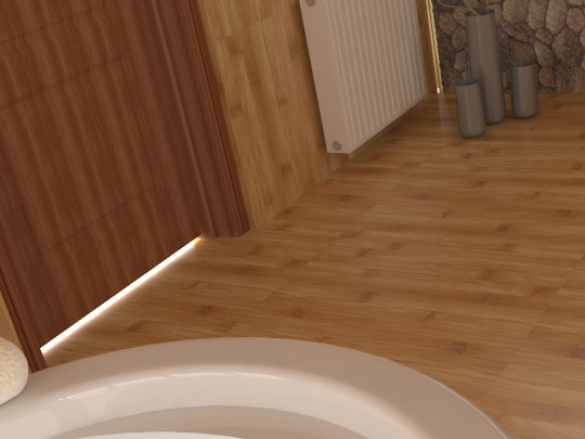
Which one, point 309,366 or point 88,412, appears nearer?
point 309,366

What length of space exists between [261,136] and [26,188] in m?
0.90

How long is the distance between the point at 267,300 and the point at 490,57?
1.55 meters

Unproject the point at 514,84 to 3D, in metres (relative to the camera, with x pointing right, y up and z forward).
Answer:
(0.90, 0.55, 3.88)

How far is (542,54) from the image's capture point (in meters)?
4.11

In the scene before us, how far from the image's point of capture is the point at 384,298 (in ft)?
9.01

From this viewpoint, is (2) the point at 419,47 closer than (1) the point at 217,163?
No

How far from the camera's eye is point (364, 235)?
317 centimetres

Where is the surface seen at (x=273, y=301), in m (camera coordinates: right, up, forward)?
(-0.06, -0.24, 2.86)

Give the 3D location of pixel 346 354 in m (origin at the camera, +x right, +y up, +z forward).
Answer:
(0.07, -0.17, 1.17)

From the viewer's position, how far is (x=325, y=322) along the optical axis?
2.68 m

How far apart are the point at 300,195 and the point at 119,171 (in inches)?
30.9

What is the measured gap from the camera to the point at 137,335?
283 centimetres

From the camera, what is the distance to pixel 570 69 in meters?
4.07

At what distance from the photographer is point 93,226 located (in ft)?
9.80

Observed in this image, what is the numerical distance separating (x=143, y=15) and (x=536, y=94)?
1.67 meters

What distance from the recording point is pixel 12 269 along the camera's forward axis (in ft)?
8.98

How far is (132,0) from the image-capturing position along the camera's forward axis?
3053 mm

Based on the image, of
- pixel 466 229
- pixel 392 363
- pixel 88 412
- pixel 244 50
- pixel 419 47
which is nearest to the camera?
pixel 392 363

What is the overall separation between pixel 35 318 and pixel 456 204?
4.62ft

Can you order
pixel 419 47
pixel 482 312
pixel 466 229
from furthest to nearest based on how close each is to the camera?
1. pixel 419 47
2. pixel 466 229
3. pixel 482 312

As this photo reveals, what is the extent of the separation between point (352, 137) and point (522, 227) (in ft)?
2.86

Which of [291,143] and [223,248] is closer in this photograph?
[223,248]
